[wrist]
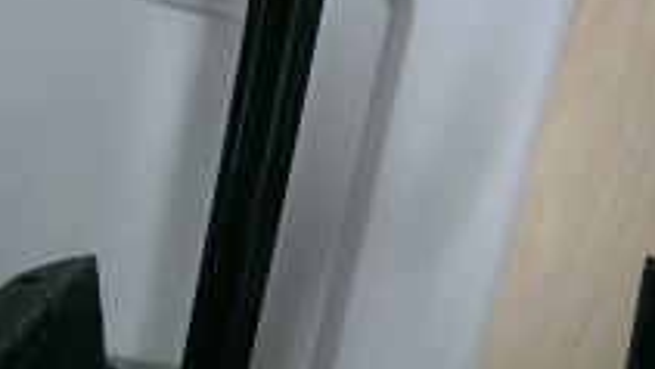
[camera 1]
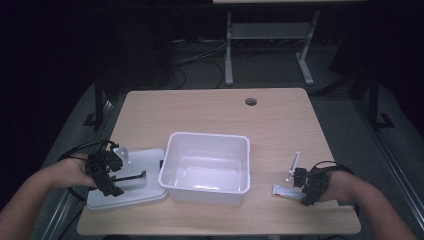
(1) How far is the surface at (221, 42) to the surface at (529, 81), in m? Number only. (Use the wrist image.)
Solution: 0.07
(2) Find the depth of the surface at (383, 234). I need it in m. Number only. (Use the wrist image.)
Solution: 0.16
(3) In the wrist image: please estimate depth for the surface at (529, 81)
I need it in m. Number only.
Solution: 0.16
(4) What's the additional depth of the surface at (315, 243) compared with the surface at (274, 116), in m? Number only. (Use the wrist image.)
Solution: 0.04
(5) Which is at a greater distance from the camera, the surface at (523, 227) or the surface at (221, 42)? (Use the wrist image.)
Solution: surface at (523, 227)
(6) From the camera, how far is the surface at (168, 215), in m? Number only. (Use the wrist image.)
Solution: 0.15
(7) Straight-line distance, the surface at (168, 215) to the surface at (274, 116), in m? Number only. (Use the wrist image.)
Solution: 0.05
